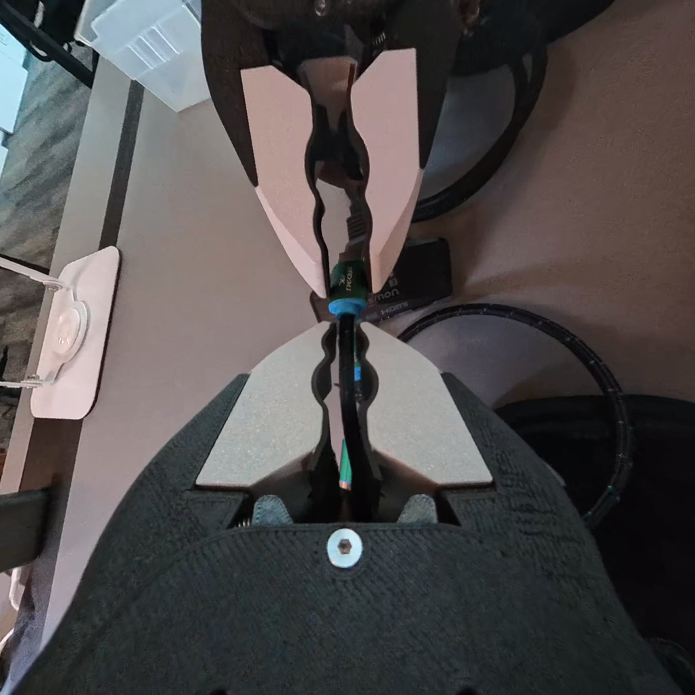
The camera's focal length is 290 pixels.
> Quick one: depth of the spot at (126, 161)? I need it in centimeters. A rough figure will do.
43 centimeters or so.
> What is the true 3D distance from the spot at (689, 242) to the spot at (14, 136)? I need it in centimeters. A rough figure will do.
It's about 556 centimeters.
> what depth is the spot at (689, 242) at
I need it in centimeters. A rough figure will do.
Roughly 14 centimeters.
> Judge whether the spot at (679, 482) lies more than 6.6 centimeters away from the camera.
yes
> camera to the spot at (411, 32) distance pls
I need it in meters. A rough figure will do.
The camera is 0.11 meters from the spot at (411, 32).
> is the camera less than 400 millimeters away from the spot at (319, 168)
yes
